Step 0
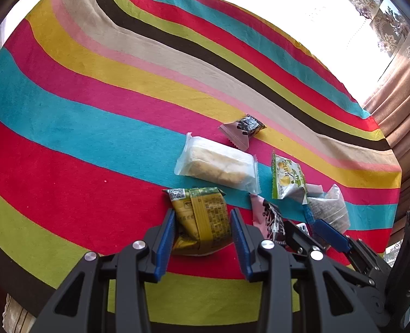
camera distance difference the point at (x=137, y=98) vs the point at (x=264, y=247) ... 10.4 cm
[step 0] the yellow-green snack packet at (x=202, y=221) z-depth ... 10.9 cm
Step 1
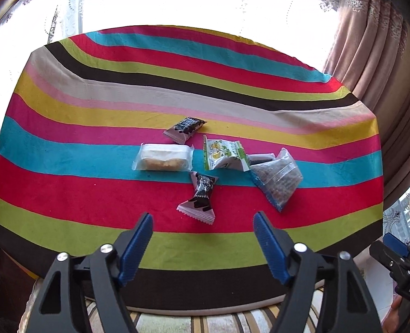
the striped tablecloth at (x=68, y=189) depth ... 17.6 cm
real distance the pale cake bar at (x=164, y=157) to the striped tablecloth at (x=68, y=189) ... 14.8 cm
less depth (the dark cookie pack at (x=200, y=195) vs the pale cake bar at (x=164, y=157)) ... the dark cookie pack
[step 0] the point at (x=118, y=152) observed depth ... 13.8 cm
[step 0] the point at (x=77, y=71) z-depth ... 14.8 cm
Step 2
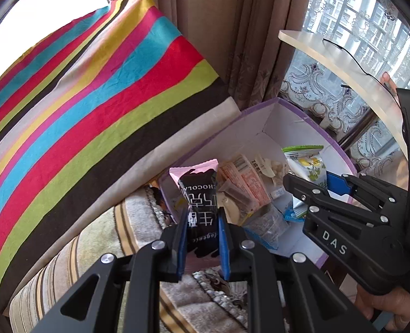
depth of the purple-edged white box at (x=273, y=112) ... 34.9 cm
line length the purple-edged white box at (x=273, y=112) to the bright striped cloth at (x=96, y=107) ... 36.6 cm
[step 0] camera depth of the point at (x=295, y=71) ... 36.8 cm
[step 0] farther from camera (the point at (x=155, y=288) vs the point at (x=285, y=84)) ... the point at (x=285, y=84)
